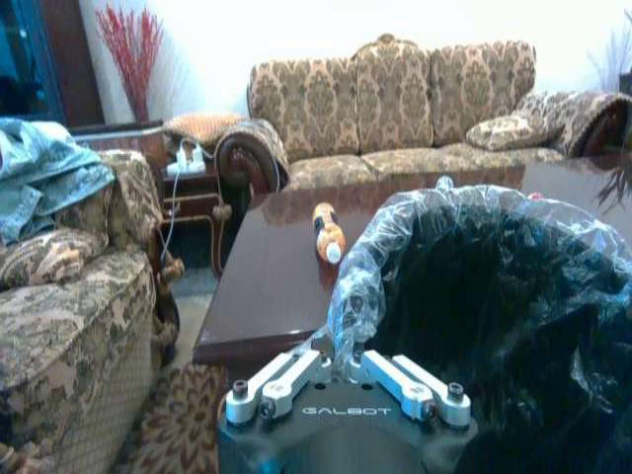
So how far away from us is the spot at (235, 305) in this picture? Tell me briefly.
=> The estimated depth of the spot at (235, 305) from the camera is 0.64 m.
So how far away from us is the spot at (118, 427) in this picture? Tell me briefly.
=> The estimated depth of the spot at (118, 427) from the camera is 0.99 m.
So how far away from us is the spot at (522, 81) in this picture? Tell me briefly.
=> The estimated depth of the spot at (522, 81) from the camera is 2.26 m.
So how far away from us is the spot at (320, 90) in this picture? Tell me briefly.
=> The estimated depth of the spot at (320, 90) from the camera is 2.22 m.
